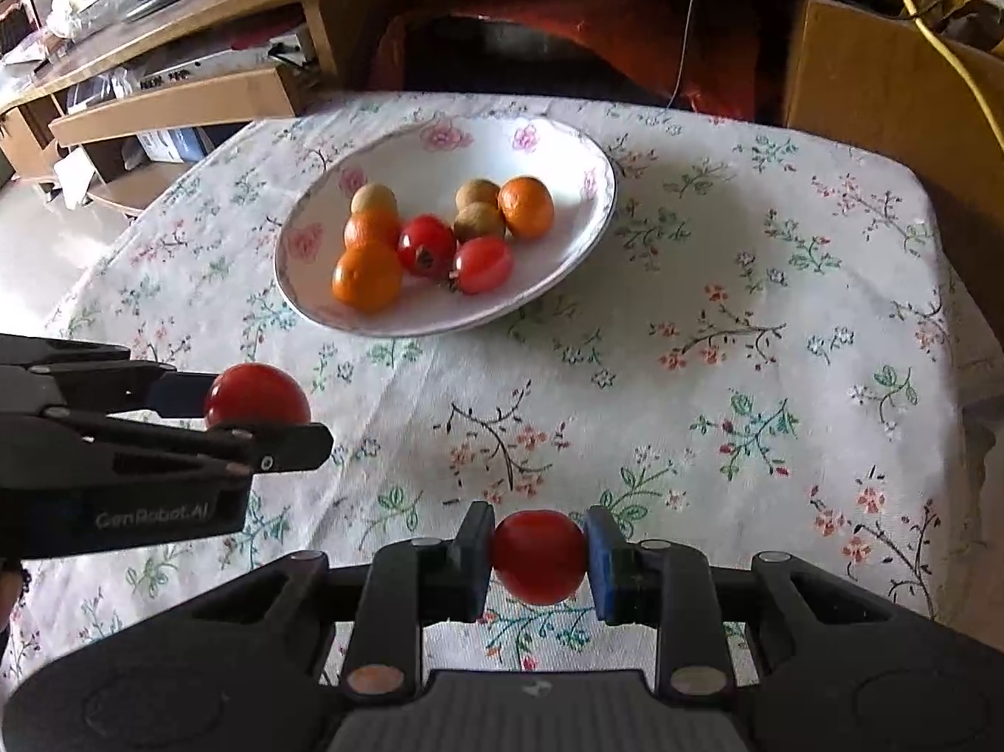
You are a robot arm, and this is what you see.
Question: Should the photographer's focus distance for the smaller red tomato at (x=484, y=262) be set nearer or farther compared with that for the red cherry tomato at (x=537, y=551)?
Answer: farther

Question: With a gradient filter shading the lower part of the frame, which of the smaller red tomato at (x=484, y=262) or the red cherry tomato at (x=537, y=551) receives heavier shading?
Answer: the red cherry tomato

